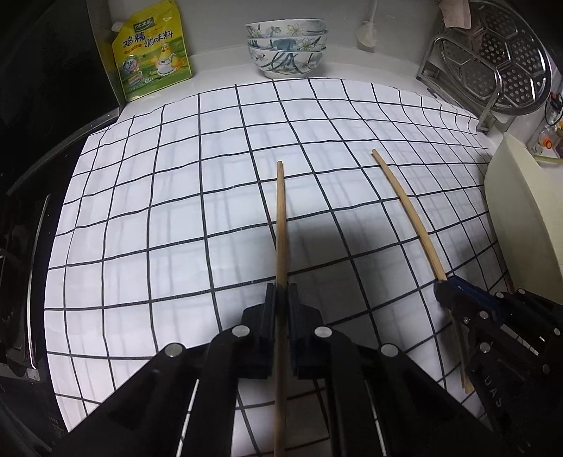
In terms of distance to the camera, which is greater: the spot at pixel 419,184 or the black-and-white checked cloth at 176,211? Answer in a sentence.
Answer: The farther one is the spot at pixel 419,184.
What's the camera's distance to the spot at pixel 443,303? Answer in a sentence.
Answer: That's 4.7 inches.
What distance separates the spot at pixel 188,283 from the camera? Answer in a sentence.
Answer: I'd say 5.1 inches.
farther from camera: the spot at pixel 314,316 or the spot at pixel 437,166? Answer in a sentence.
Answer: The spot at pixel 437,166 lies farther out.
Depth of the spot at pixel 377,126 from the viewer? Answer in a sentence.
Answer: The camera is 8.6 inches from the spot at pixel 377,126.
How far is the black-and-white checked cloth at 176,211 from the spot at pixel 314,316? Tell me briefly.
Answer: Straight line: 5.0 inches.
